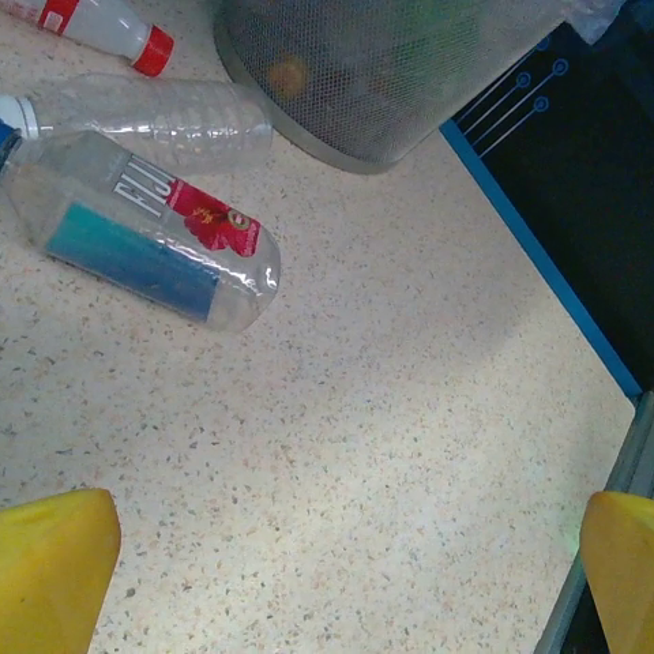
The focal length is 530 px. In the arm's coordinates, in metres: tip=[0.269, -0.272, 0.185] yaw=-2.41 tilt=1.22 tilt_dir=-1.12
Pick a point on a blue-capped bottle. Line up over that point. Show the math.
Blue-capped bottle: at (102, 210)
Going straight down, the gripper lands at: (82, 626)
Error right in the picture ≈ -0.052 m (as if seen from straight overhead; perspective puts the point's pixel right of the landing spot)
Error up in the picture ≈ 0.157 m
Picture right, in the arm's axes = (cos(yaw), sin(yaw)) = (cos(-2.41), sin(-2.41)) = (-0.744, -0.668)
Picture up, in the arm's axes = (-sin(yaw), cos(yaw)) = (0.668, -0.744)
Move = error right · picture right + error up · picture up = -0.052 · (-0.744, -0.668) + 0.157 · (0.668, -0.744) = (0.144, -0.082) m
New position = tip + move = (0.269, -0.272) + (0.144, -0.082) = (0.413, -0.354) m
Distance to move = √(0.144² + (-0.082)²) = 0.166 m
Lined up before the move (within 0.02 m)? 0.166 ≥ 0.02, so no
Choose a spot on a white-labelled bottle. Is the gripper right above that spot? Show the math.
White-labelled bottle: at (105, 26)
Going straight down, the gripper lands at: (82, 626)
Error right in the picture ≈ -0.092 m (as if seen from straight overhead; perspective puts the point's pixel right of the landing spot)
Error up in the picture ≈ 0.322 m
Picture right, in the arm's axes = (cos(yaw), sin(yaw)) = (cos(-2.41), sin(-2.41)) = (-0.744, -0.668)
Picture up, in the arm's axes = (-sin(yaw), cos(yaw)) = (0.668, -0.744)
Move = error right · picture right + error up · picture up = -0.092 · (-0.744, -0.668) + 0.322 · (0.668, -0.744) = (0.284, -0.178) m
New position = tip + move = (0.269, -0.272) + (0.284, -0.178) = (0.553, -0.450) m
Distance to move = √(0.284² + (-0.178)²) = 0.335 m
Lined up (within 0.02 m)? 0.335 ≥ 0.02, so no
